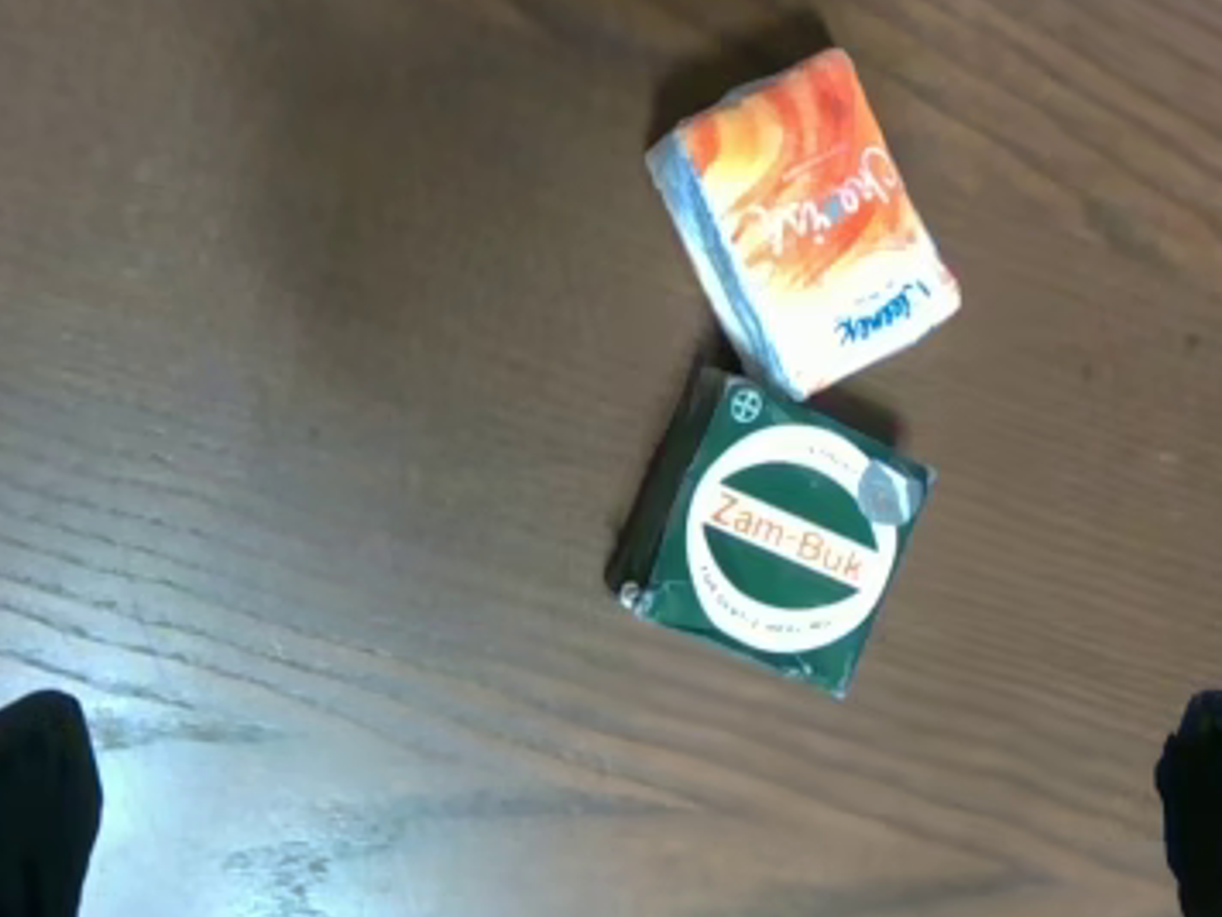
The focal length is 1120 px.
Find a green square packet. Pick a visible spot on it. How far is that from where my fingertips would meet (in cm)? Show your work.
Where the fingertips would meet: at (608, 758), depth: about 9.5 cm
Green square packet: at (784, 499), depth: about 27.0 cm
Forward = object depth - fingertip depth = 27.0 - 9.5 = 17.5 cm
Right of the fingertips: about 4.1 cm
Down from the fingertips: about -0.1 cm
Straight-line distance = sqrt(forward^2 + right^2 + down^2) = sqrt(17.5^2 + 4.1^2 + (-0.1)^2) = 18.0 cm
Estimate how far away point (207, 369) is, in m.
0.26
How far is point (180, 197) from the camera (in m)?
0.25
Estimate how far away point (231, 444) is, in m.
0.26
